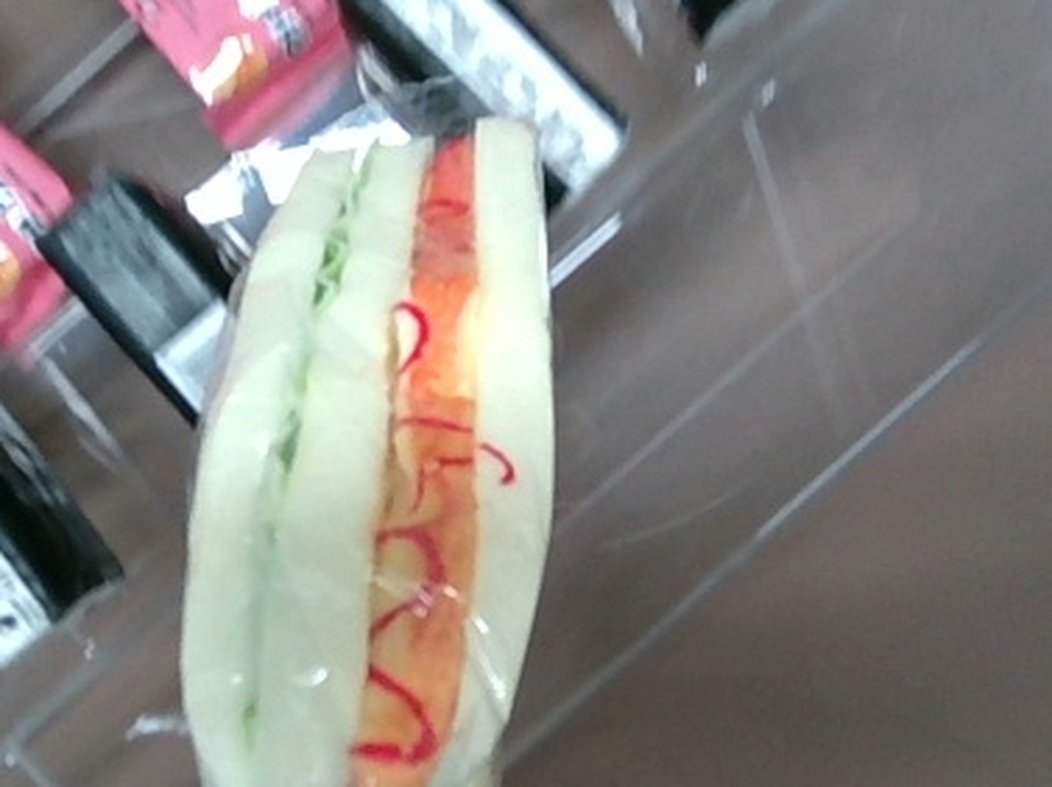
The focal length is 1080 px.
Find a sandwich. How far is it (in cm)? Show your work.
Position in the image: (372, 500)
Endpoints: (191, 520), (548, 545)
Span in the image = √((548 − 191)² + (545 − 520)²) = 358 px
Actual span ≈ 4.3 cm
Depth = focal length × actual span ÷ span in the image = 1080 × 4.3 ÷ 358 = 13.0 cm
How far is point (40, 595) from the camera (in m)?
0.243
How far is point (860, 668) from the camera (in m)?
0.379
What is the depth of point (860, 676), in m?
0.379
